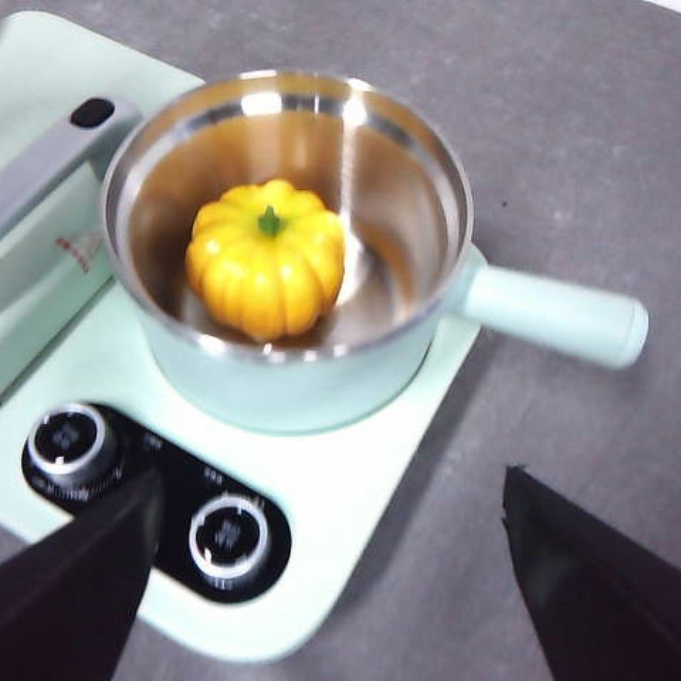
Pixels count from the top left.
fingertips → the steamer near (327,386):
13.9cm.
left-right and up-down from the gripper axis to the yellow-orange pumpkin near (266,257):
Left 3.0cm; up 0.1cm.
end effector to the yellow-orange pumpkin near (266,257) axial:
18.2cm.
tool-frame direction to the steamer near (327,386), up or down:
Down.
